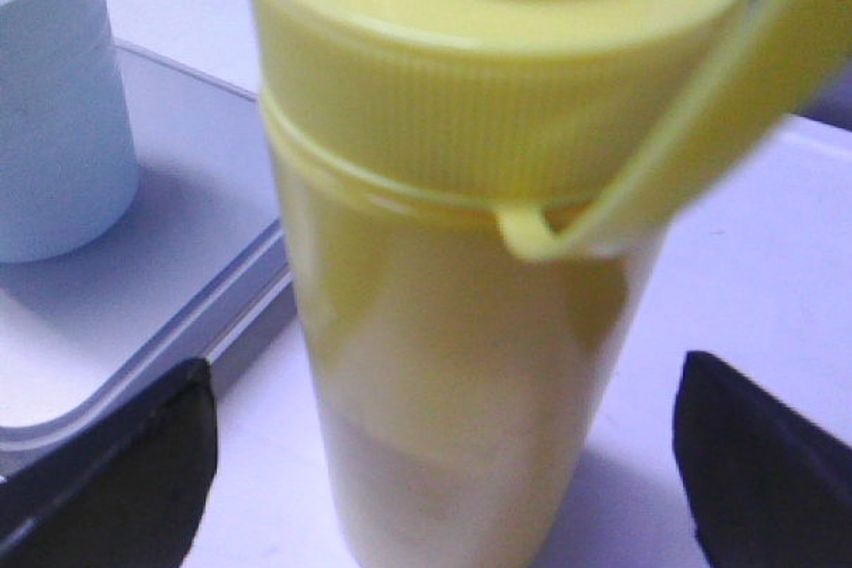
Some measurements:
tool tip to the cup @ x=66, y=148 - 5.2 in
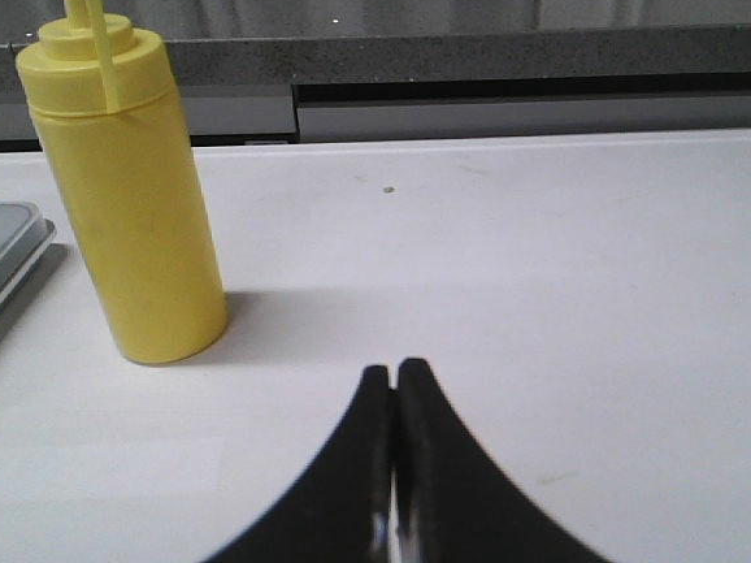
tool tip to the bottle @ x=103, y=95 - 8.3 in
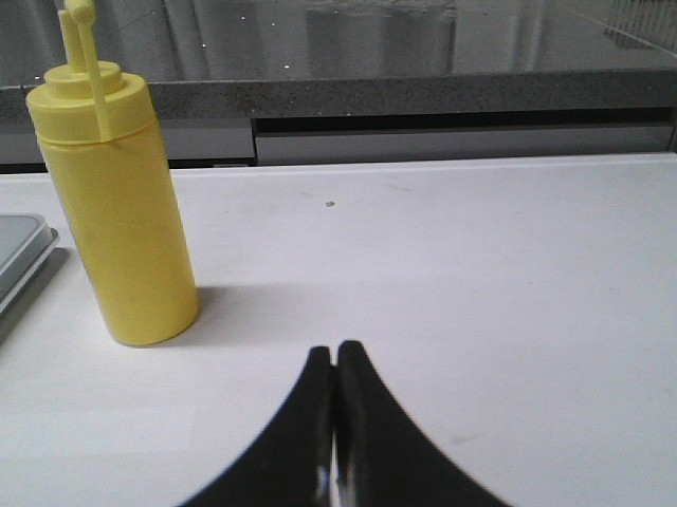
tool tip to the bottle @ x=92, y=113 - 8.3 in
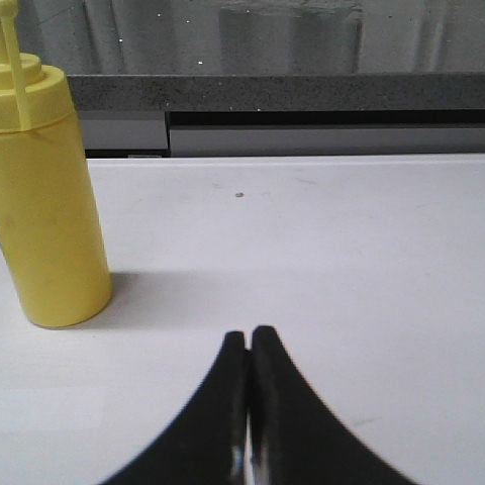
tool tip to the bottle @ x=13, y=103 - 8.4 in
